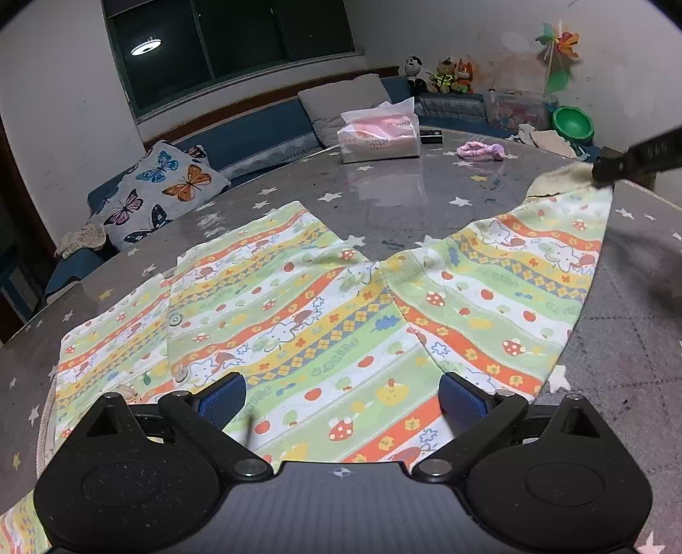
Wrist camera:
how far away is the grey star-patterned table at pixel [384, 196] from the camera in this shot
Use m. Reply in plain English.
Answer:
The depth of the grey star-patterned table at pixel [384, 196] is 0.35 meters.
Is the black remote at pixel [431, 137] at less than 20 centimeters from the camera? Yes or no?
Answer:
no
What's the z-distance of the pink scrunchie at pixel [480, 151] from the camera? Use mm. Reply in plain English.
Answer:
Relative to the camera, the pink scrunchie at pixel [480, 151] sits at a depth of 386 millimeters.
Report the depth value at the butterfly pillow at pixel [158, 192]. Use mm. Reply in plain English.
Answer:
From where the picture was taken, the butterfly pillow at pixel [158, 192] is about 1215 millimeters away.
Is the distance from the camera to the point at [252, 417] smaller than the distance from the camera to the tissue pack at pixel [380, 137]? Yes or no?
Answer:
yes
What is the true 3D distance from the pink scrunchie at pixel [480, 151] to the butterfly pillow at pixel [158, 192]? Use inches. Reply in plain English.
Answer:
Going straight from the pink scrunchie at pixel [480, 151] to the butterfly pillow at pixel [158, 192] covers 54 inches.
